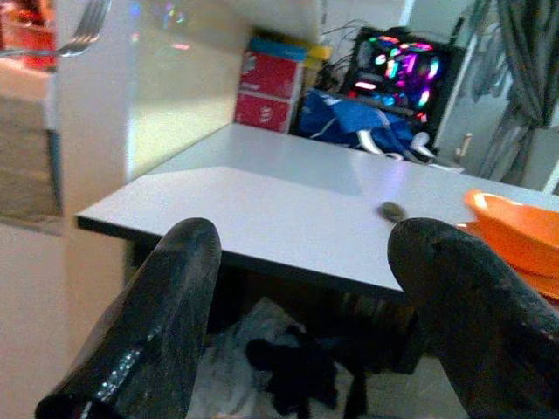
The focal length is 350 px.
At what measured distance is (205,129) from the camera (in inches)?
31.06

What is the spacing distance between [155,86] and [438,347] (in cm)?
50.1

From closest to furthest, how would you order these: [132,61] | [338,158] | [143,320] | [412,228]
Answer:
[143,320] < [412,228] < [132,61] < [338,158]

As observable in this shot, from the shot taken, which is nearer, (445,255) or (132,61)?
(445,255)

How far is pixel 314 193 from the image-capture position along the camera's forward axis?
1.819 ft

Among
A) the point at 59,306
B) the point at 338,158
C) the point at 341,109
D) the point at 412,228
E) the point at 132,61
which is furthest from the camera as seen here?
the point at 341,109

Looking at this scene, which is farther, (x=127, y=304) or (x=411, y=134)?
(x=411, y=134)

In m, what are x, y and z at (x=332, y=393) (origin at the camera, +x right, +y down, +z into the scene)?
(0.117, 0.397, 0.758)

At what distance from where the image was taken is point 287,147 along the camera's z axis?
2.718 ft

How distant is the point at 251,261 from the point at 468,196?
33.5cm

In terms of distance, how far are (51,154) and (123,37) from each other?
0.182 m

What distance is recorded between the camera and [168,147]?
58.6 centimetres

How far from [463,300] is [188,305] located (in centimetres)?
5.5

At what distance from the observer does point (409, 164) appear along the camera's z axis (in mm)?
923

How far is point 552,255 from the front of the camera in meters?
0.369

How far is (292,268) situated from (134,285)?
28.2cm

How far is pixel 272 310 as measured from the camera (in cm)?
92.3

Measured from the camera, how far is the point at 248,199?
18.85 inches

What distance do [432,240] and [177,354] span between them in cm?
6.0

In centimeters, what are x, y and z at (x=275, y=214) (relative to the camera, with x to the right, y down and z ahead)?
(-0.3, 0.8, 45.0)

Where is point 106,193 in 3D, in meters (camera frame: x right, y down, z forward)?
(-0.227, -0.019, 0.468)

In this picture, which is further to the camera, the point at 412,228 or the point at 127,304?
the point at 412,228

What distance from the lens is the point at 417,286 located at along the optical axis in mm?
89
